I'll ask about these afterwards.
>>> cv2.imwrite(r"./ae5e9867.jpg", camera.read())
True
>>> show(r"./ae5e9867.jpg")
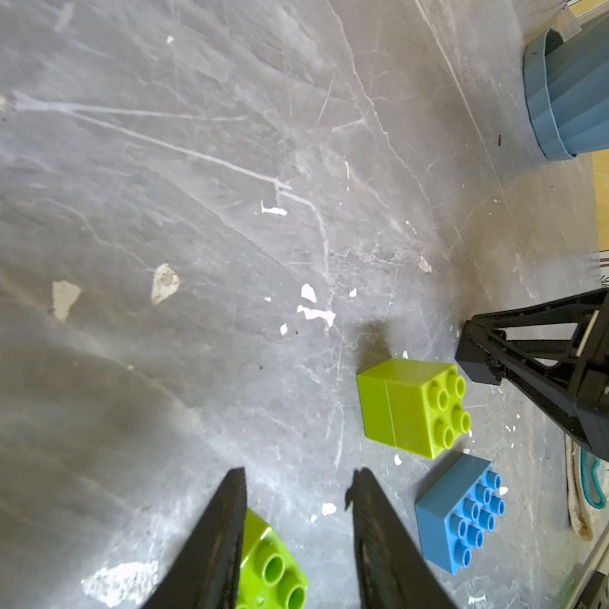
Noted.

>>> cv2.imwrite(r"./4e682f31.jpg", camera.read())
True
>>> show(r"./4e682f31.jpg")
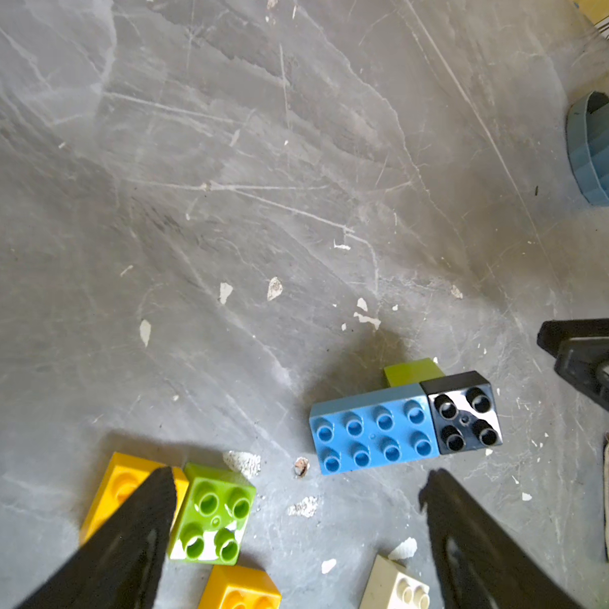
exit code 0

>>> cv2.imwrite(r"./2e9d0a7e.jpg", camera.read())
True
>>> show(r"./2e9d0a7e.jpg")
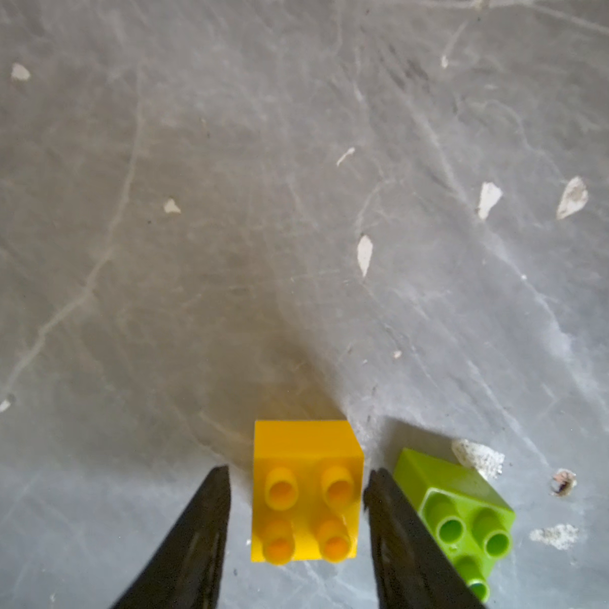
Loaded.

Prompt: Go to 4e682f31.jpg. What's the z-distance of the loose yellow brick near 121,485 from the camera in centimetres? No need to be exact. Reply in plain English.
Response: The loose yellow brick near 121,485 sits about 13 centimeters away.

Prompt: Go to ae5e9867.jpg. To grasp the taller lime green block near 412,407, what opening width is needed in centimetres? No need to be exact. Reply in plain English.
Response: About 5 centimeters.

